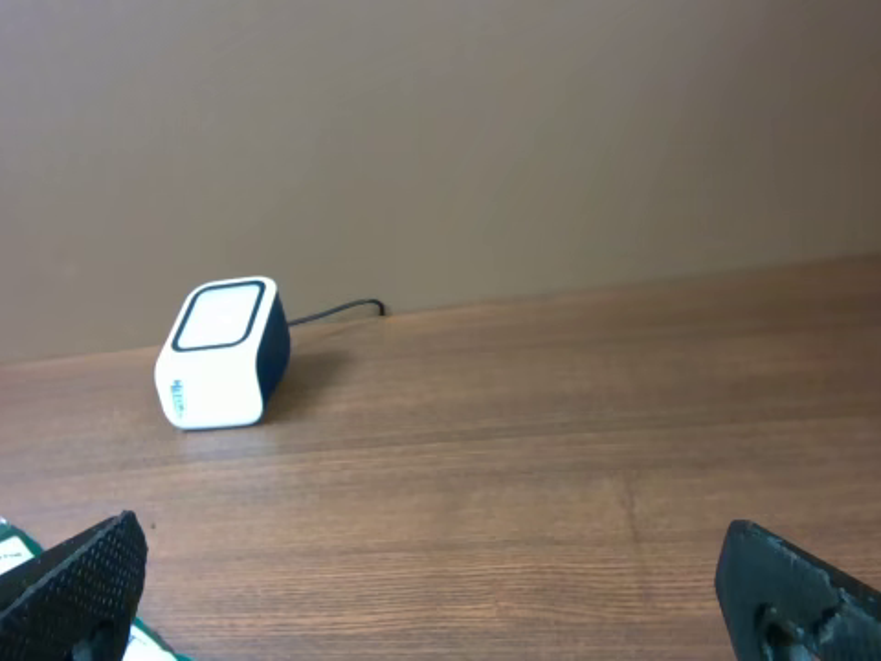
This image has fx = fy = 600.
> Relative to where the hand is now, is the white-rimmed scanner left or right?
It's left for the white-rimmed scanner.
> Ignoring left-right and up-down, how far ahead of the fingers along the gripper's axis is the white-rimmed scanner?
The white-rimmed scanner is 34.8 cm ahead.
